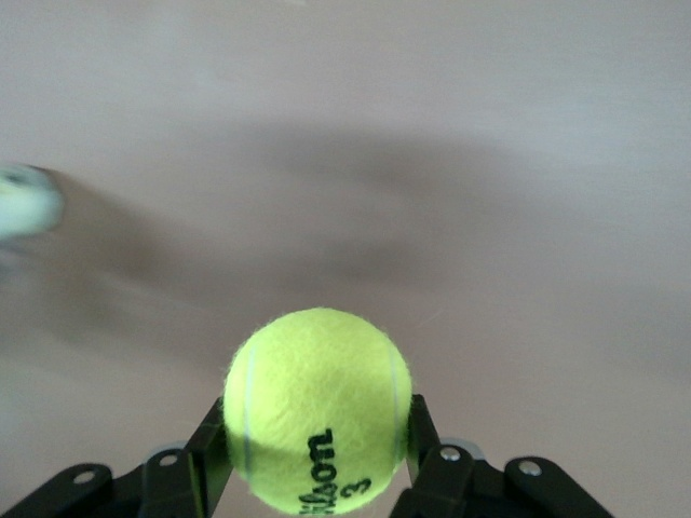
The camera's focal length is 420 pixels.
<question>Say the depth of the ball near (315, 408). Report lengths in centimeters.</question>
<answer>about 12.4cm</answer>
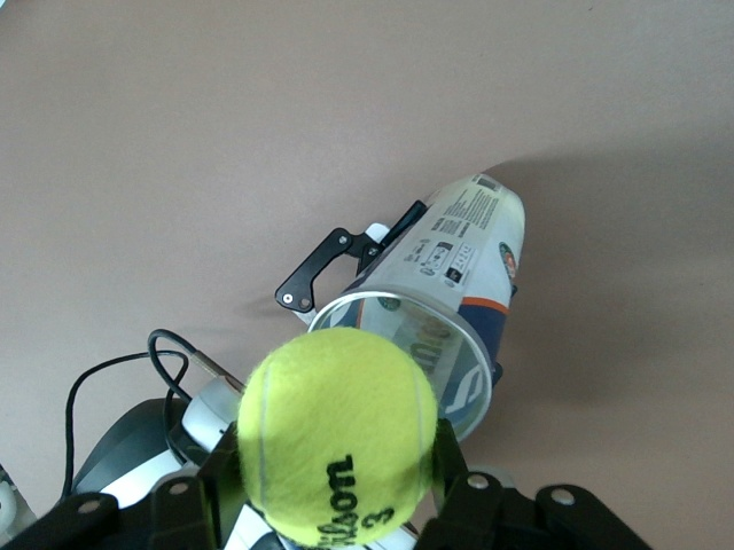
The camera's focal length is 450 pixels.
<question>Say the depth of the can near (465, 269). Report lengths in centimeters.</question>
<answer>about 19.7cm</answer>
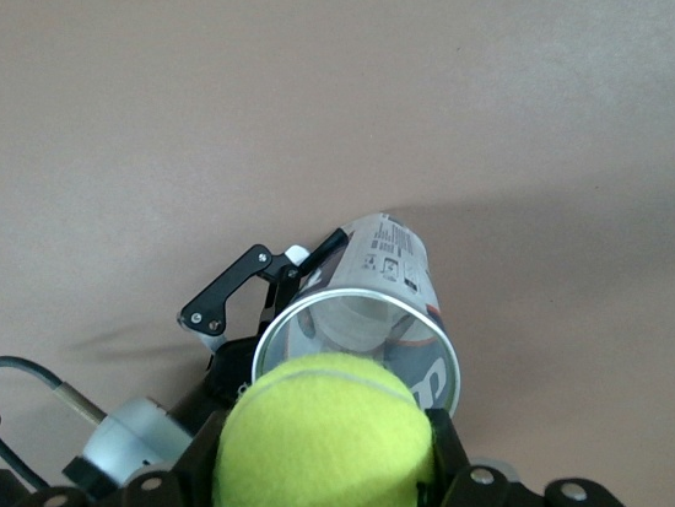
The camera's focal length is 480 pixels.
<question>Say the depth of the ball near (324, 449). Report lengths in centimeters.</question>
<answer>about 11.6cm</answer>
